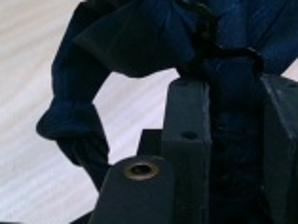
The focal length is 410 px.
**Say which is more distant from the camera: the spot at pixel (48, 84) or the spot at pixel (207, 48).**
Comparing the spot at pixel (207, 48) and the spot at pixel (48, 84), the more distant object is the spot at pixel (48, 84).

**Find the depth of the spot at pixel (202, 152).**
The spot at pixel (202, 152) is at a depth of 8.1 centimetres.

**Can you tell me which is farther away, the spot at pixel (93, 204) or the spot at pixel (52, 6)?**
Given the spot at pixel (93, 204) and the spot at pixel (52, 6), the farther one from the lens is the spot at pixel (52, 6).

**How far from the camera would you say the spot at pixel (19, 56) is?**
The estimated depth of the spot at pixel (19, 56) from the camera is 27.5 centimetres.

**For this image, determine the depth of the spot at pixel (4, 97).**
In camera coordinates, the spot at pixel (4, 97) has a depth of 26.0 centimetres.

